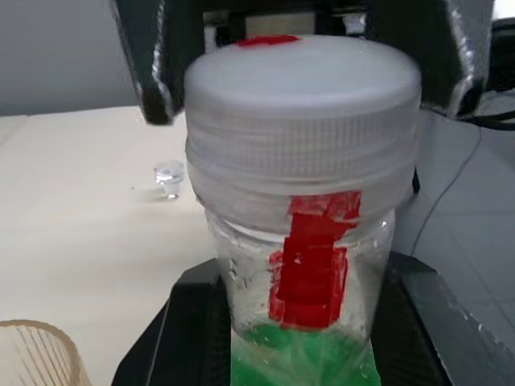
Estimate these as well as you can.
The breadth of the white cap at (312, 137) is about 1.2 inches.
